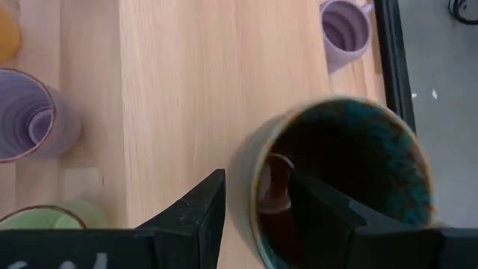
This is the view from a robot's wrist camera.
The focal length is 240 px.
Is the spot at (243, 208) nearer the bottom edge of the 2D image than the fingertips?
Yes

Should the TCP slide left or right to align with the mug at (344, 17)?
Right

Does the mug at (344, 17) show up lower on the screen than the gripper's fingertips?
No

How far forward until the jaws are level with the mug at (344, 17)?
27.4 cm

